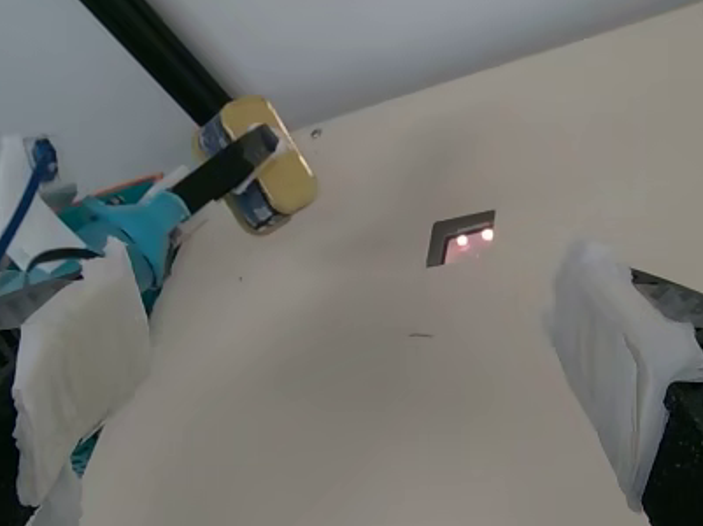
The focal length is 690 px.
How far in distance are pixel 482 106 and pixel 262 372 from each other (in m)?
0.339

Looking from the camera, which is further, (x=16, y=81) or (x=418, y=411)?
(x=16, y=81)

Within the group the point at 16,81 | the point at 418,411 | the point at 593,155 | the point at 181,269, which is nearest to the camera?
the point at 418,411

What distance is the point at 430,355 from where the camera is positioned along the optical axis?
1.798ft

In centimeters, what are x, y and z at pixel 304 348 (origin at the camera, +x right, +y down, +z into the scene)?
(-4.3, 7.8, 63.3)

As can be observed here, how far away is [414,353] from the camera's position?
21.99 inches

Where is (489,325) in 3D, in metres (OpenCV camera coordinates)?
(0.108, 0.049, 0.532)

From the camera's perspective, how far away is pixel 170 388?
0.707 m

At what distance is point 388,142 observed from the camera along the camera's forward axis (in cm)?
74.1

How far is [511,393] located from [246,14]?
0.543m

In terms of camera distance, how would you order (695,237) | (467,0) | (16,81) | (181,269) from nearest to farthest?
(695,237)
(467,0)
(181,269)
(16,81)

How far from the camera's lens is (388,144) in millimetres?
739

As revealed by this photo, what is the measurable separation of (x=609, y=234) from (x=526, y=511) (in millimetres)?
218

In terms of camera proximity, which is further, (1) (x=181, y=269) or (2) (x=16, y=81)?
(2) (x=16, y=81)

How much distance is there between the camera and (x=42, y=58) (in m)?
0.933

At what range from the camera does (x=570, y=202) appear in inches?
21.90

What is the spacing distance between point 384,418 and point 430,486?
0.243 feet

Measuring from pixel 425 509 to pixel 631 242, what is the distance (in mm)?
247

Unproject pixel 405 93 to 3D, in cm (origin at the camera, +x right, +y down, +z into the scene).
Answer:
(6.6, -20.2, 82.9)

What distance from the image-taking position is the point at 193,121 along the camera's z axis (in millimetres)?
916

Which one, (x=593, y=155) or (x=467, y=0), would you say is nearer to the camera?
(x=593, y=155)

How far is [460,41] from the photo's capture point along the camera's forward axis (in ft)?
2.469

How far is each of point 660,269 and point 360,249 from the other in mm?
284
